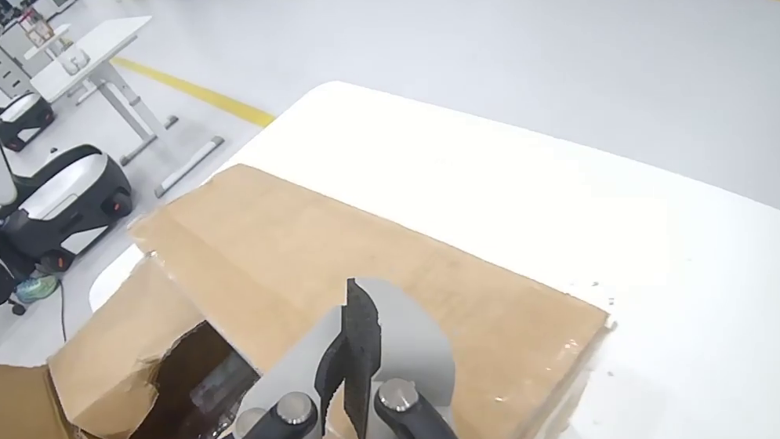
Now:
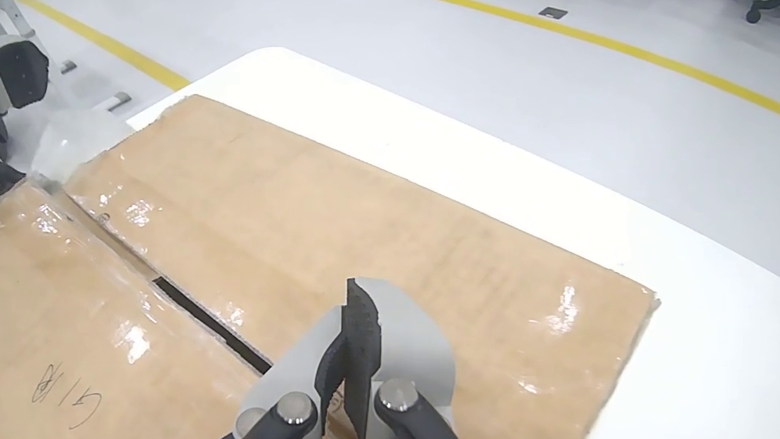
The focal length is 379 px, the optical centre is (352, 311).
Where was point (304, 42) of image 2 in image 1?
[371, 55]
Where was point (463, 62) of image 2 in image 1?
[536, 38]
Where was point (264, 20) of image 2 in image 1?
[332, 42]
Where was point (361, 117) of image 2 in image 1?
[408, 138]
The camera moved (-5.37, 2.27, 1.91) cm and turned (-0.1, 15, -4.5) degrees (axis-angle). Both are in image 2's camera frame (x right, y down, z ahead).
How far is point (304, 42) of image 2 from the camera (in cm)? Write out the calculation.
Same point in image 1: (371, 55)
Lens distortion: too large to triangulate
Estimated depth ≈ 187.6 cm
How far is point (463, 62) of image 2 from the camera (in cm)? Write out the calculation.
Same point in image 1: (536, 38)
Lens distortion: too large to triangulate
Estimated depth ≈ 163.0 cm
